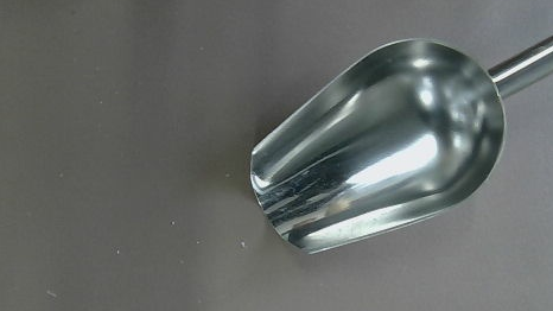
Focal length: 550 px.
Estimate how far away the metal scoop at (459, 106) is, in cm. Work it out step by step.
Actual size ≈ 8.1 cm
Endpoints: (415, 39), (496, 161)
Size in the image = √((496 − 415)² + (161 − 39)²) = 146 px
Distance from the camera = focal length × actual size / size in the image = 550 × 8.1 / 146 = 30.5 cm
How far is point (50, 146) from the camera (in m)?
0.331
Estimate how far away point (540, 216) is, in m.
0.350
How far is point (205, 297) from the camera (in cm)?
33.9
